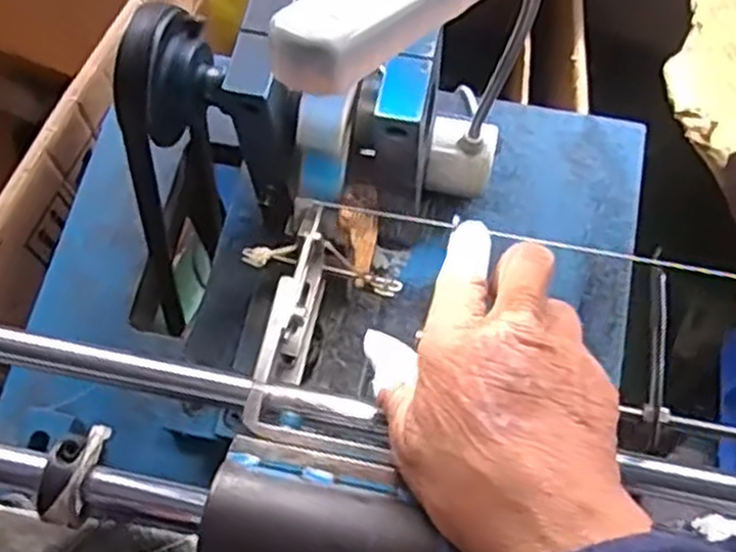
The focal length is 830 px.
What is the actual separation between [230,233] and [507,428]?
0.234m

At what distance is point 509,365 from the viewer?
0.929ft

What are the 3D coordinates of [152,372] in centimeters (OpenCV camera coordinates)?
(-8.9, 4.0, 34.1)

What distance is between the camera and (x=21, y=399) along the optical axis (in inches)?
17.48

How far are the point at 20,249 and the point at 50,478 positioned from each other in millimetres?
288

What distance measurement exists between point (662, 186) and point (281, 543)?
3.114 feet

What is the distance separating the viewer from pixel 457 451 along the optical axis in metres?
0.270

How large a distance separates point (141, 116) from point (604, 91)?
2.849ft

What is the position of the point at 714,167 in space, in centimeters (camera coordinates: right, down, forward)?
(28.1, -8.9, 67.2)

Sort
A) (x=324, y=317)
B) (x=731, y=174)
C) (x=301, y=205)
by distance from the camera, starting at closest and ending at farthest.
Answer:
(x=301, y=205)
(x=324, y=317)
(x=731, y=174)

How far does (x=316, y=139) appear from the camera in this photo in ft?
1.149

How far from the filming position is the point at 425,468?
0.916ft

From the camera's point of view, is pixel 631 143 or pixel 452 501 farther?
pixel 631 143

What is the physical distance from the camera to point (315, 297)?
379 mm

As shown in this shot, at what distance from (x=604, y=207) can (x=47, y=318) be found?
32.4cm

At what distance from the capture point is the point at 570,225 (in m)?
0.478

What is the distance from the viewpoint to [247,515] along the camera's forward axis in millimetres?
295

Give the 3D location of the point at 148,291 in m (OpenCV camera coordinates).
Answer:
(-0.131, 0.009, 0.490)

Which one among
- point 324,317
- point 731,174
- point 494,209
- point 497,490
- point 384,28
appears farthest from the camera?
point 731,174

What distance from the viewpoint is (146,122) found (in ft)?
1.263

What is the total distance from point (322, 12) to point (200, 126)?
0.887 feet

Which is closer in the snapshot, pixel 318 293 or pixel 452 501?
pixel 452 501

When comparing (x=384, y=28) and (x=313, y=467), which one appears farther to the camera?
(x=313, y=467)
